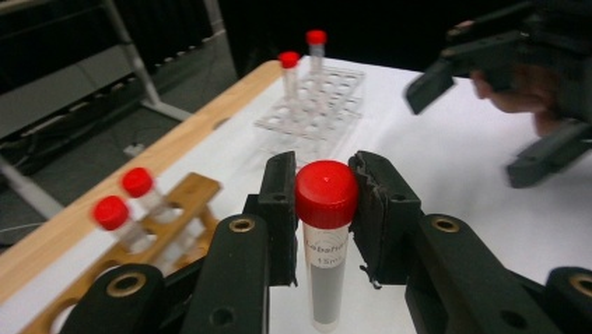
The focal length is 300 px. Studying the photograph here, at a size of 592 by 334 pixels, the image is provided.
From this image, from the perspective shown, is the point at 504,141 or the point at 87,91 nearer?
the point at 504,141

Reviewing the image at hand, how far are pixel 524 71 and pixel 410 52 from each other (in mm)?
891

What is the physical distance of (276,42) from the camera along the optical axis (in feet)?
4.999

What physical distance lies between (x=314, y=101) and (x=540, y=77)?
0.226m

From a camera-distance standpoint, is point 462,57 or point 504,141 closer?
point 462,57

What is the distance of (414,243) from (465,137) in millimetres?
388

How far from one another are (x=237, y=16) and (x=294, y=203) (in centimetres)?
149.7

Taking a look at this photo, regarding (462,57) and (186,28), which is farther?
(186,28)

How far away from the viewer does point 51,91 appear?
137.1cm

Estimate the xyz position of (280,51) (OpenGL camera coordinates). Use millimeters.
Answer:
(-78, 588, -1541)

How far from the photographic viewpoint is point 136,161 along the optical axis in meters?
0.473

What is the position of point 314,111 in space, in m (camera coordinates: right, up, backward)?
(0.022, 0.066, -0.362)

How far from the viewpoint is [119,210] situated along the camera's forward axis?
190 mm

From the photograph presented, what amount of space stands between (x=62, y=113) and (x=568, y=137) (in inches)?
88.71

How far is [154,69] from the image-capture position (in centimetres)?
217.6

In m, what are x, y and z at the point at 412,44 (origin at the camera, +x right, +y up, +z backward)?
(0.381, 0.403, -0.993)

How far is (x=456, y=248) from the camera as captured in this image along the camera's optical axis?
62mm

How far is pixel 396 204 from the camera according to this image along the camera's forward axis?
7.1 cm

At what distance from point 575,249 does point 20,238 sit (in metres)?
1.610

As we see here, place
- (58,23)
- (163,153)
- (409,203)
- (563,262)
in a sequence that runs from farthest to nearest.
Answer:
1. (58,23)
2. (163,153)
3. (563,262)
4. (409,203)

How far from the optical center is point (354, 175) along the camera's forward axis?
3.61 inches

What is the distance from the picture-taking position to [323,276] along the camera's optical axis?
114mm

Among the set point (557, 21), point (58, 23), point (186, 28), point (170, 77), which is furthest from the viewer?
point (186, 28)
